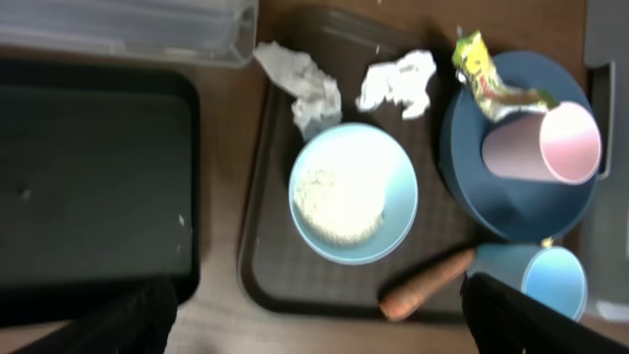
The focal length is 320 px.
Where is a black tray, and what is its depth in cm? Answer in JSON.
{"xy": [99, 122], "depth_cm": 26.7}
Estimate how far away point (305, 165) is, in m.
0.284
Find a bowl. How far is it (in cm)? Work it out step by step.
Pixel: (352, 148)
Edge pixels: (353, 123), (353, 264)
Span in pixels = 264 - 123 = 141 px
Real span ~ 12.3 cm
Depth = focal length * real span / span in pixels = 320 * 12.3 / 141 = 27.9 cm
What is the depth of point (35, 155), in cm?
25.3
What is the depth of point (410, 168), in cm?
28.6
